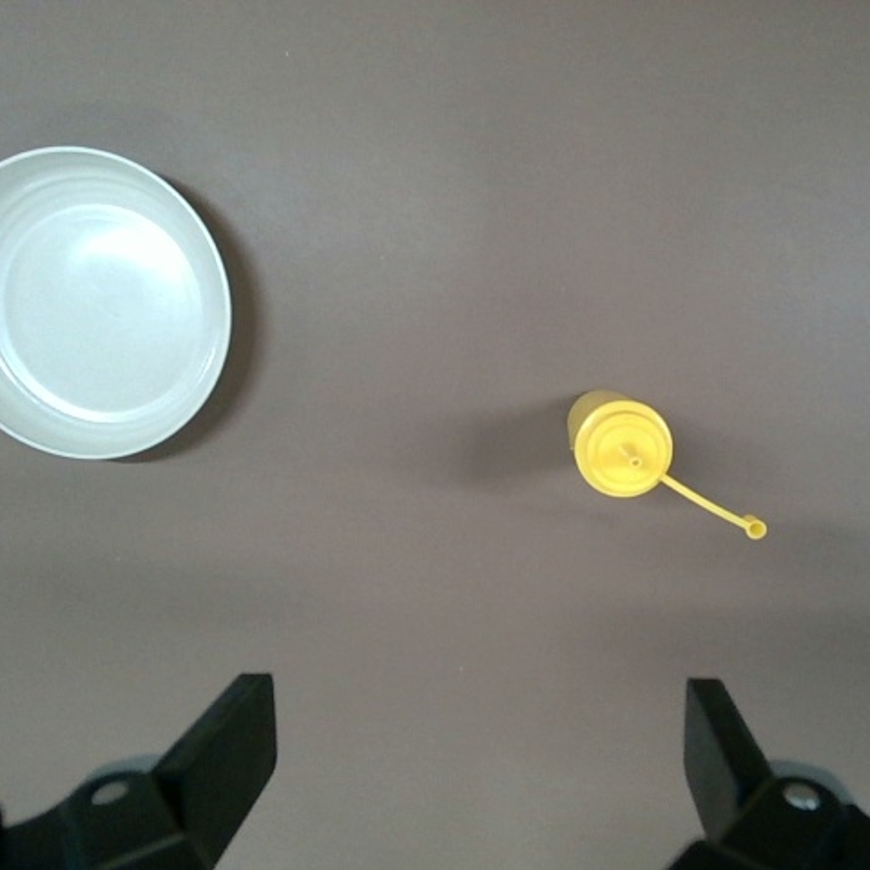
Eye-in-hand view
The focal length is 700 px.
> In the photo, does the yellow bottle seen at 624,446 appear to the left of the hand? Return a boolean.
False
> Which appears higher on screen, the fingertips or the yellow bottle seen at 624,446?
The yellow bottle seen at 624,446
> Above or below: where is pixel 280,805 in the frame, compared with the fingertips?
Below
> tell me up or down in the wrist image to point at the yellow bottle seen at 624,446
Up
